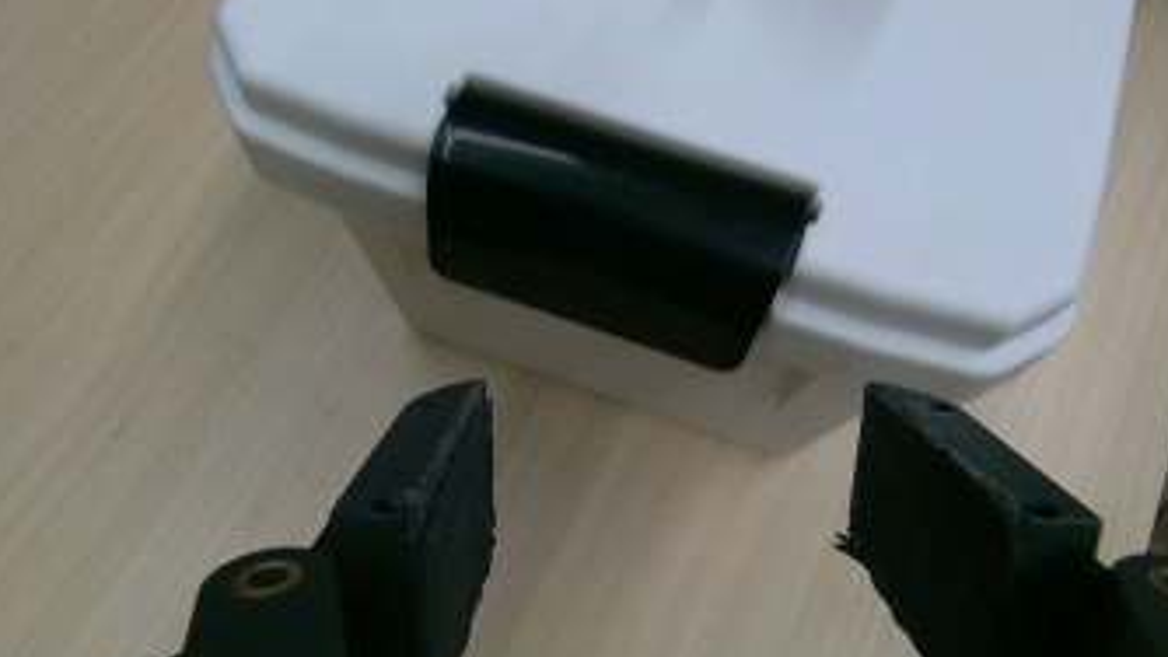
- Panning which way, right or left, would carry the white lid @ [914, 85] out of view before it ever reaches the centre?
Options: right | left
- left
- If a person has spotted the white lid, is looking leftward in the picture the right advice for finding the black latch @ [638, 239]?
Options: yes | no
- yes
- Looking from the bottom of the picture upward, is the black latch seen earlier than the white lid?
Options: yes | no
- yes
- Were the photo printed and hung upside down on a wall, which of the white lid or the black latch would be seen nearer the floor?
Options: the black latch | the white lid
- the white lid
